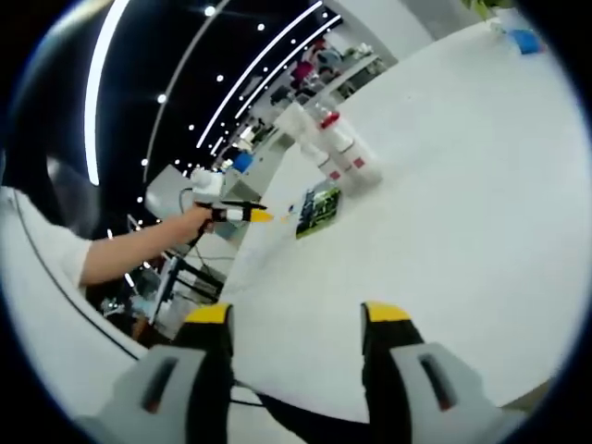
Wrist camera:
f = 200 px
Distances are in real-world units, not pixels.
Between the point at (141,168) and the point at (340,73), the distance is four hundred twenty-five centimetres.
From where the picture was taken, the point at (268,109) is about four hundred ninety-nine centimetres away.
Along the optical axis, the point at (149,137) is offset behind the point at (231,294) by two hundred fourteen centimetres.
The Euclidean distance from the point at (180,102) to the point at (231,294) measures four hundred five centimetres.
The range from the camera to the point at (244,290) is forty-four centimetres.
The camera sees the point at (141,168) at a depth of three hundred five centimetres.
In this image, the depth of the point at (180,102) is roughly two hundred eighty-one centimetres.
